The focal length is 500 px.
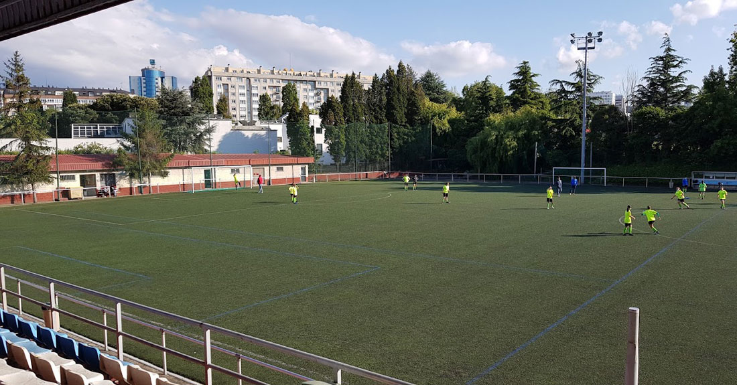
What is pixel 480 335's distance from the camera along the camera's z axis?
9500mm

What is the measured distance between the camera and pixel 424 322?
403 inches

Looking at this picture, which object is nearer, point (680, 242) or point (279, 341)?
point (279, 341)

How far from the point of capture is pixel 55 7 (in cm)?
734

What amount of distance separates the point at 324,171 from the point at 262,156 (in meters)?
9.37

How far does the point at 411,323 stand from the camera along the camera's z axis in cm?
1021

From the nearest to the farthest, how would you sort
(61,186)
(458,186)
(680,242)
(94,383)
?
(94,383) < (680,242) < (61,186) < (458,186)

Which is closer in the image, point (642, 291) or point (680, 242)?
point (642, 291)

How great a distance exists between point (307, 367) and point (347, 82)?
230 feet

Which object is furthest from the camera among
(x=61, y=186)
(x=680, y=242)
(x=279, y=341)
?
(x=61, y=186)

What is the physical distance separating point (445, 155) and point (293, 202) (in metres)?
41.0

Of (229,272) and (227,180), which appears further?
(227,180)

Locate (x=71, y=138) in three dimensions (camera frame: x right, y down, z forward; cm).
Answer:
(-3293, -594, 5572)

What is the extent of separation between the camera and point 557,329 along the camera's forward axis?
9.80m

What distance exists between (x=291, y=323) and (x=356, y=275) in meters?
4.17

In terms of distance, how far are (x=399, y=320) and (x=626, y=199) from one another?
1205 inches

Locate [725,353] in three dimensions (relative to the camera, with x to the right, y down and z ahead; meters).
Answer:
(6.07, 2.74, 8.54)

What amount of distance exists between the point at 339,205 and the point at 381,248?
49.4 feet

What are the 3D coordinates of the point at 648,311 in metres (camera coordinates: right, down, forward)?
(6.01, 2.56, 10.81)

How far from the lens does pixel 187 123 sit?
60.8 meters

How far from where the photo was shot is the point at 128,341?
9.40 meters

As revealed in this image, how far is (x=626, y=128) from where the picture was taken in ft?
190

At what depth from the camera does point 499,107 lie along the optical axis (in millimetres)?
70750
